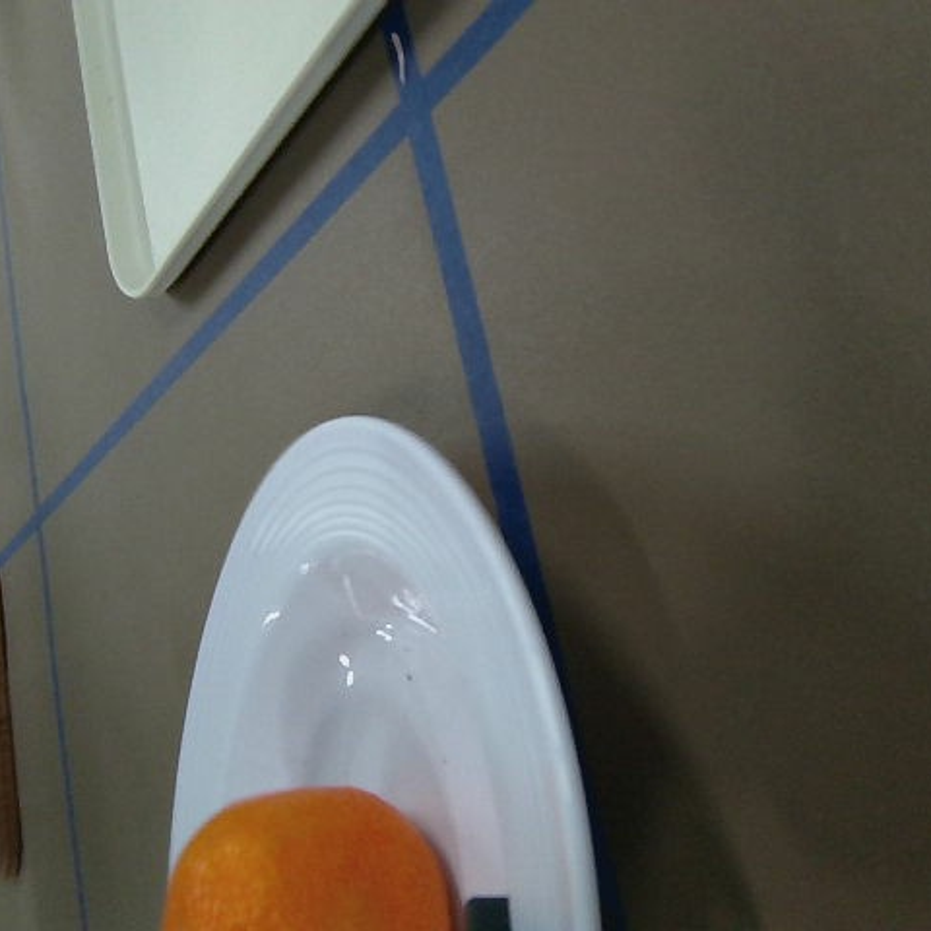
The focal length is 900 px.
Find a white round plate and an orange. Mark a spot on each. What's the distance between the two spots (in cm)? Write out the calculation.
White round plate: at (373, 650), depth ≈ 22.5 cm
Orange: at (299, 858), depth ≈ 18.6 cm
Gap in the image plane ≈ 3.6 cm
Depth gap = 22.5 − 18.6 = 3.9 cm
Distance = √(gap in the image plane² + depth gap²) = √(3.6² + 3.9²) = 5.3 cm
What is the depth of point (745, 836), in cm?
16.6
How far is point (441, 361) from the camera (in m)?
0.233
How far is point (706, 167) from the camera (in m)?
0.170
